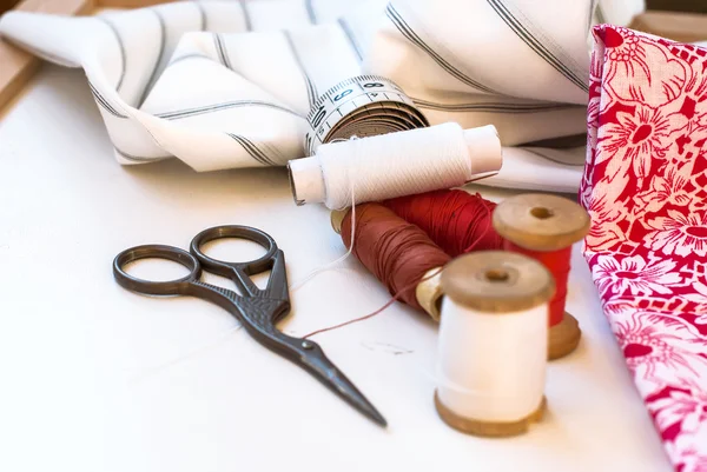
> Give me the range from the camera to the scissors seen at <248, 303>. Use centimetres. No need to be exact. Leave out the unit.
39
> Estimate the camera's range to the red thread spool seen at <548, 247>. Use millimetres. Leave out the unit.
354
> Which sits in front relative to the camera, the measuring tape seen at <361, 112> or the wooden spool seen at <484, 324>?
wooden spool
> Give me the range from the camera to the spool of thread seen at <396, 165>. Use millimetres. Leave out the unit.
426
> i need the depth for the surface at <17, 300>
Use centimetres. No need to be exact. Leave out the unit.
41
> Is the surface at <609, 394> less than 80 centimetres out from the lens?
Yes
